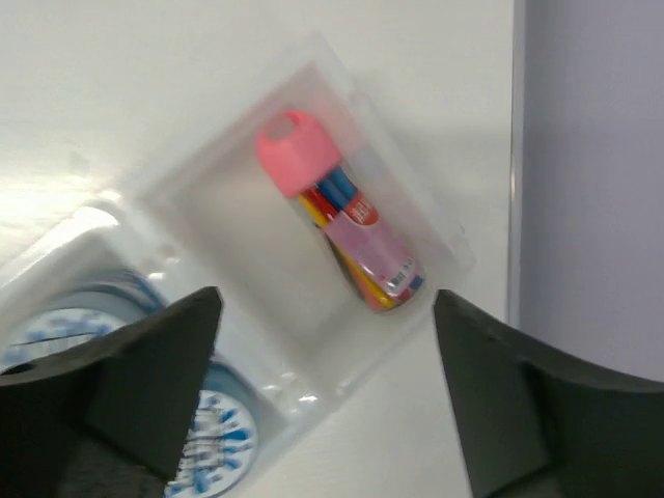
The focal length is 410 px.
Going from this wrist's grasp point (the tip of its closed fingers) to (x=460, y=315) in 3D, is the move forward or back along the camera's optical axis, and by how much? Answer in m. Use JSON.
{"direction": "back", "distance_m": 0.027}

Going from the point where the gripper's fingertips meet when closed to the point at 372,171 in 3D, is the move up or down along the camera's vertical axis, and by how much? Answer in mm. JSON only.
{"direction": "up", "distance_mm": 61}

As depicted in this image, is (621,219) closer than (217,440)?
No

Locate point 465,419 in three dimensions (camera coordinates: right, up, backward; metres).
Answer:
(0.036, -0.050, -0.116)

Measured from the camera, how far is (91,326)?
0.181 m

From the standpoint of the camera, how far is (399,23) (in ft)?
0.894

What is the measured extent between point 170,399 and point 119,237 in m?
0.092

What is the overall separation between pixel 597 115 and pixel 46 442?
340 mm

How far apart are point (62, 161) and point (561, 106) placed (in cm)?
34.6

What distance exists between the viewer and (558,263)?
0.329 m

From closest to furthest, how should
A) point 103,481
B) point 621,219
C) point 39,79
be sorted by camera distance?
1. point 103,481
2. point 39,79
3. point 621,219

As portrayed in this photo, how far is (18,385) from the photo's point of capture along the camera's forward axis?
62 millimetres

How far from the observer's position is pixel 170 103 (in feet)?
0.797

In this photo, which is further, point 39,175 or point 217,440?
point 39,175

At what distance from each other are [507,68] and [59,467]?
330 millimetres

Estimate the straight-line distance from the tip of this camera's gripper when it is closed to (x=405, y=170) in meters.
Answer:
0.091

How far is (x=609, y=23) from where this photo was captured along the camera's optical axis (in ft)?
0.887

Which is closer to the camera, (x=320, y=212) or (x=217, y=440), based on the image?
(x=217, y=440)

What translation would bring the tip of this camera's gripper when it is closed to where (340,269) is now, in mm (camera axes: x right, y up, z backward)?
(6, 3, -135)

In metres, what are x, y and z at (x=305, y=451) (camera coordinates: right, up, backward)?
(-0.026, -0.151, -0.297)

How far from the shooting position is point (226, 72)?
24.9cm

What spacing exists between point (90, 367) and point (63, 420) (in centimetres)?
1.1

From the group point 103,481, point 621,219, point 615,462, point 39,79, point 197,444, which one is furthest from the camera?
point 621,219

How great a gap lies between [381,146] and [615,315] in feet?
0.705

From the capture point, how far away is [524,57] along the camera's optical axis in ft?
1.014

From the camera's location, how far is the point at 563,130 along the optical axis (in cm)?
31.2

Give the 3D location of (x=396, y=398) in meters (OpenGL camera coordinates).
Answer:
(0.043, -0.117, -0.310)
